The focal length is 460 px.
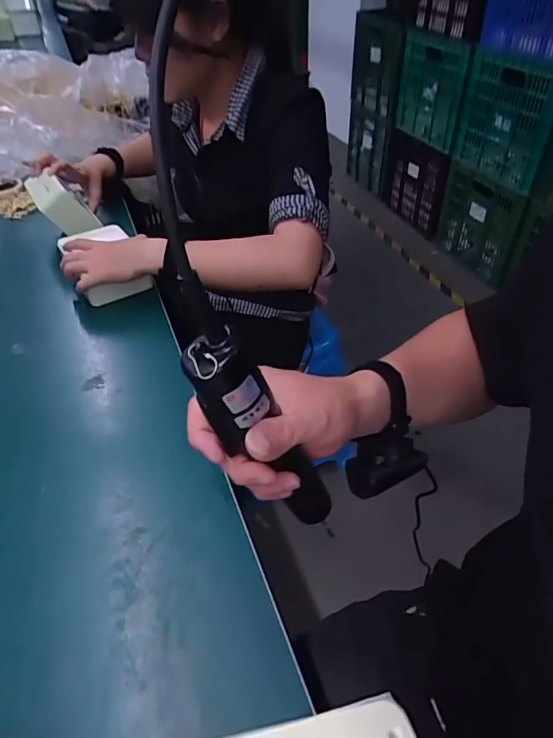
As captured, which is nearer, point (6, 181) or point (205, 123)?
point (205, 123)

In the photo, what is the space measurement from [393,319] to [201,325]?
1180 mm

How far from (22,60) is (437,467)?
134.6 centimetres

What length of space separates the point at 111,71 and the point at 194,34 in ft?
3.05

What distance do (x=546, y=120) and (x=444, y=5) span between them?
60.7 centimetres

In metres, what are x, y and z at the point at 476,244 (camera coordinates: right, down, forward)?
(0.811, -0.507, 1.872)

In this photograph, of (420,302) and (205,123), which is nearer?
(205,123)

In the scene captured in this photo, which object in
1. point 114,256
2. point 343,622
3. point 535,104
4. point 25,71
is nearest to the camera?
point 343,622

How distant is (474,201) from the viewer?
182.3cm

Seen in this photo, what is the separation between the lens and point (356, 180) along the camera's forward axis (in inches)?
93.50

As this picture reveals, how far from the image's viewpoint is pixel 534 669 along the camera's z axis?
1.208ft

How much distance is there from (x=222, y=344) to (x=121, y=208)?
833mm

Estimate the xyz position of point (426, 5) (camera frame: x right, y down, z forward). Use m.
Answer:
(0.554, -1.343, 1.701)

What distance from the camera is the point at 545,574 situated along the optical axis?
400 millimetres

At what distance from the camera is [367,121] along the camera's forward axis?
225.5 cm

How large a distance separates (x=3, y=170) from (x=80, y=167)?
304mm

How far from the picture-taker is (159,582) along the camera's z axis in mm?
401

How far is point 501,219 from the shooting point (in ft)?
5.71

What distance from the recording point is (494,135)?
5.369ft

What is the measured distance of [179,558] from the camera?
0.42m

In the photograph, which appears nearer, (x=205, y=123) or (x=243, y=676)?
(x=243, y=676)

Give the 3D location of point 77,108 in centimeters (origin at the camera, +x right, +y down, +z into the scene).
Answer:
(-46.5, -60.8, 107.8)

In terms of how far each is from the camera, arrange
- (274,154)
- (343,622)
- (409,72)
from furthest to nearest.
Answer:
(409,72), (274,154), (343,622)
